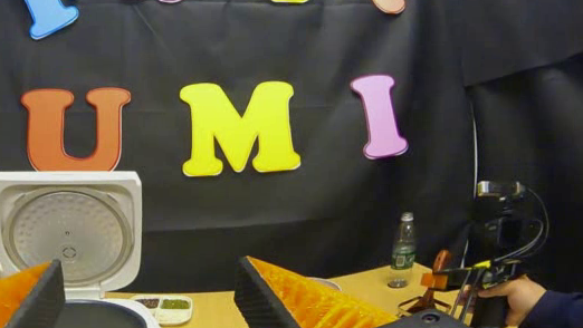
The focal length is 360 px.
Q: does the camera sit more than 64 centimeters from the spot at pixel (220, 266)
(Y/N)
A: Y.
